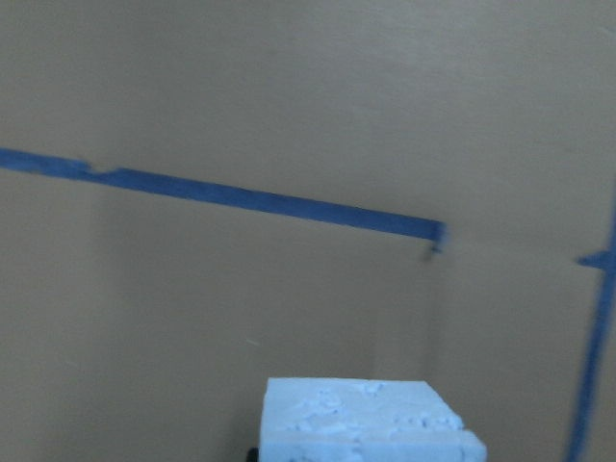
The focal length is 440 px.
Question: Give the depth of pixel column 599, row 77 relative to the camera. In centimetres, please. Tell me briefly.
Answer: Pixel column 599, row 77 has a depth from the camera of 23.2 centimetres.

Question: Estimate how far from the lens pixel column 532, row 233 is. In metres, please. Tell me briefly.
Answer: From where the picture was taken, pixel column 532, row 233 is about 0.229 metres away.

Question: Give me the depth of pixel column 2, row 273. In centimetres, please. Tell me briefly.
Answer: The depth of pixel column 2, row 273 is 21.8 centimetres.

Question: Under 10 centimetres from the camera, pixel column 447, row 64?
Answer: nope

